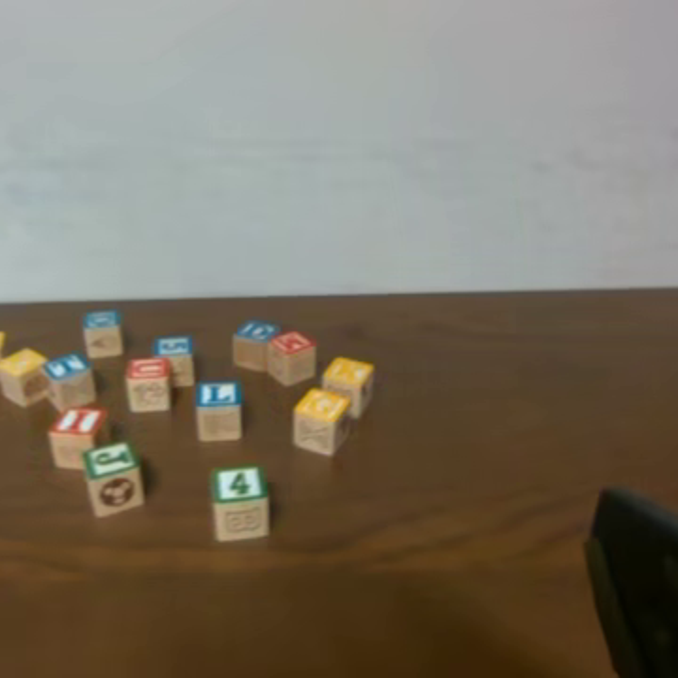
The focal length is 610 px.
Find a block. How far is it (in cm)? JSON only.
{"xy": [110, 462], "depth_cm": 37.2}
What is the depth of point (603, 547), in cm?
8.7
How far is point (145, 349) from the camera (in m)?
0.55
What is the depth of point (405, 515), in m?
0.37
